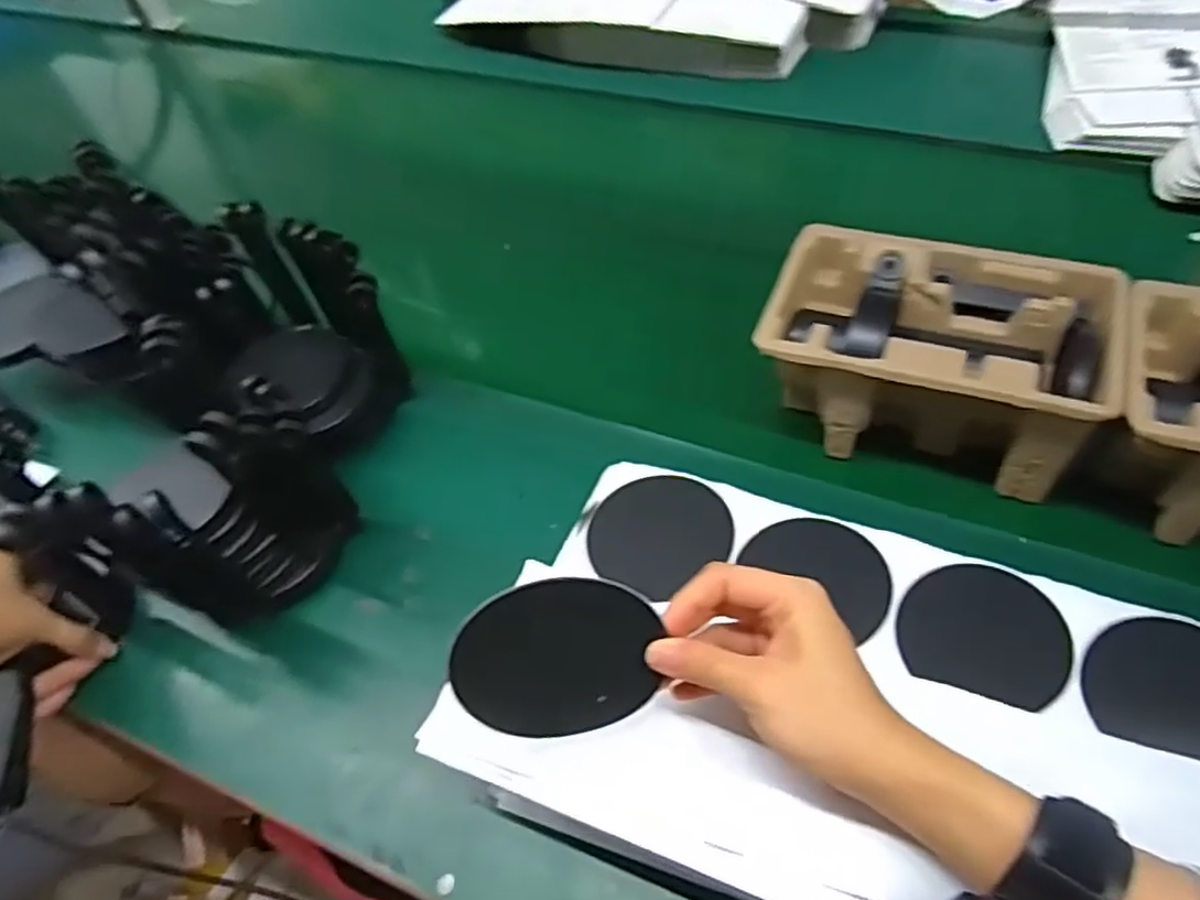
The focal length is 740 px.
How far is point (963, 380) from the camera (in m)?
0.48
